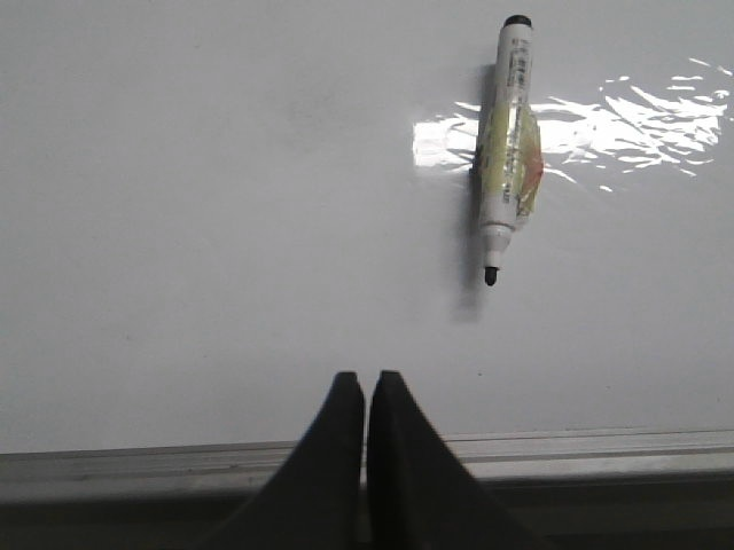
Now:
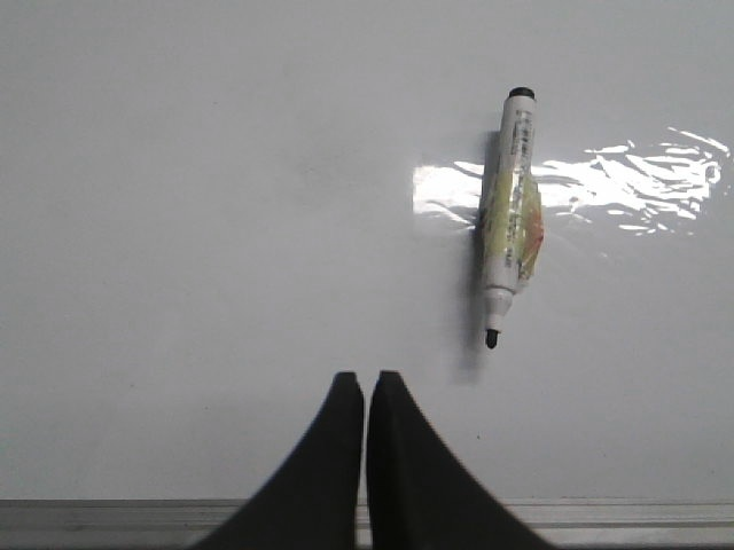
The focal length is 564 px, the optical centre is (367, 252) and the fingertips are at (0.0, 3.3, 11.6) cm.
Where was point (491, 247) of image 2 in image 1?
[489, 184]
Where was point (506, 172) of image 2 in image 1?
[502, 105]
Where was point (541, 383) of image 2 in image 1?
[543, 318]
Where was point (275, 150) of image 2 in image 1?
[263, 94]
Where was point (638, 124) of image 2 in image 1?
[641, 52]
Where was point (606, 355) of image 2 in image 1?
[608, 289]
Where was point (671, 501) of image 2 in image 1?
[677, 429]
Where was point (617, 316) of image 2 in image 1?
[620, 250]
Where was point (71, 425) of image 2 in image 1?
[70, 379]
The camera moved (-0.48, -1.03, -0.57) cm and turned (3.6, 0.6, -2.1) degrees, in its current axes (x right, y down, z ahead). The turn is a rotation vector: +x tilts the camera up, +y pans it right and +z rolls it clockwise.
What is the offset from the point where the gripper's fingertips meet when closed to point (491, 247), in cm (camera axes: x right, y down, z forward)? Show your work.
Same point in image 1: (489, 184)
Lens distortion: small
Without the rotation = (489, 184) rotated by (-3.6, -0.6, 2.1) degrees = (484, 224)
Disparity in y = 224 - 247 = -23 px
Pixels from centre = 224 - 252 = -28 px
Depth = (focal length · move down - pixels from centre · move ahead) / disparity = (564 · (-1.03) - (-28) · (-0.57)) / (-23) = (-580.92 - 15.96) / (-23) = -596.88 / (-23) = 26.0 cm
Right of the camera = (x - centre x) · depth / focal length = (491 - 367) · 26.0 / 564 = 5.7 cm
Down from the camera = (y - centre y) · depth / focal length = (247 - 252) · 26.0 / 564 = -0.2 cm
Offset = (right, down, depth) - fingertips = (5.7, -0.2, 26.0) - (0.0, 3.3, 11.6) = (5.7, -3.5, 14.4) cm
Between the fingers? no
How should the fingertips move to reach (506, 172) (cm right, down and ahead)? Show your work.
Same point in image 1: (502, 105)
Lens distortion: small
Without the rotation = (502, 105) rotated by (-3.6, -0.6, 2.1) degrees = (499, 147)
Disparity in y = 147 - 172 = -25 px
Pixels from centre = 147 - 252 = -105 px
Depth = (focal length · move down - pixels from centre · move ahead) / disparity = (564 · (-1.03) - (-105) · (-0.57)) / (-25) = (-580.92 - 59.85) / (-25) = -640.77 / (-25) = 25.6 cm
Right of the camera = (x - centre x) · depth / focal length = (506 - 367) · 25.6 / 564 = 6.3 cm
Down from the camera = (y - centre y) · depth / focal length = (172 - 252) · 25.6 / 564 = -3.6 cm
Offset = (right, down, depth) - fingertips = (6.3, -3.6, 25.6) - (0.0, 3.3, 11.6) = (6.3, -6.9, 14.0) cm
Between the fingers? no
